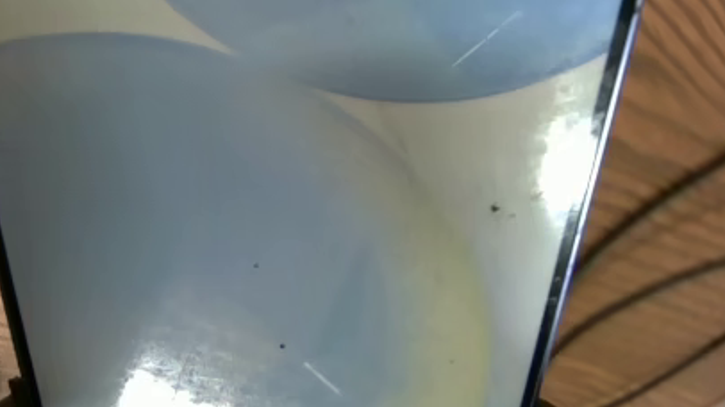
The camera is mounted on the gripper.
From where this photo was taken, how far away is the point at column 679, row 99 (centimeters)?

20.0 cm

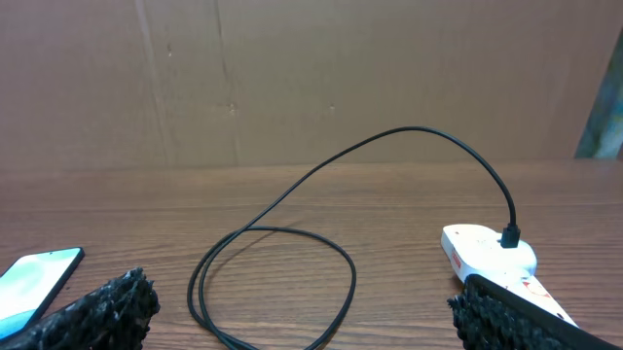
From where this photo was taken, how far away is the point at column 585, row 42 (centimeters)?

53.6 cm

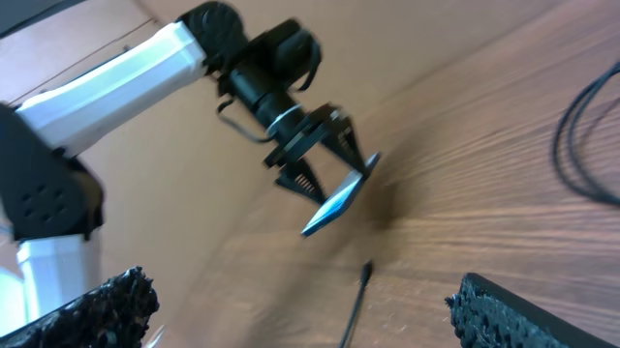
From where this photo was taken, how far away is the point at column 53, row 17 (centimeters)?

93.5 cm

